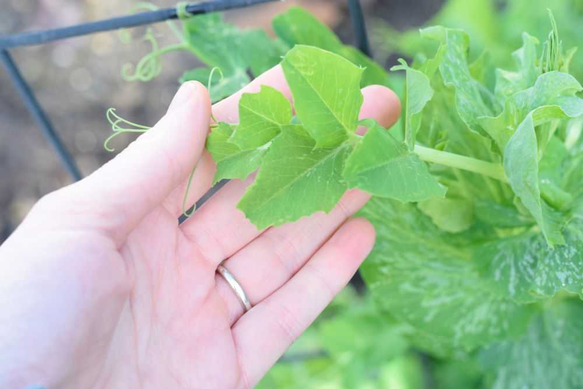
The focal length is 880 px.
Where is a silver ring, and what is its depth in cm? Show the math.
Pixel: (235, 287)
Endpoints: (219, 265), (250, 308)
Size in pixels = sqrt((250 - 219)^2 + (308 - 265)^2) = 53 px
Real size ≈ 2.0 cm
Distance = focal length * real size / size in pixels = 880 * 2.0 / 53 = 33.2 cm
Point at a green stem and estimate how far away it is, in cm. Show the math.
Pixel: (461, 162)
Endpoints: (414, 150), (505, 174)
Size in pixels = sqrt((505 - 414)^2 + (174 - 150)^2) = 94 px
Real size ≈ 3.0 cm
Distance = focal length * real size / size in pixels = 880 * 3.0 / 94 = 28.1 cm
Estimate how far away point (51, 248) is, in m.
0.277
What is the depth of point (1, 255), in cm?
28.2
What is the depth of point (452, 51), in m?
0.280
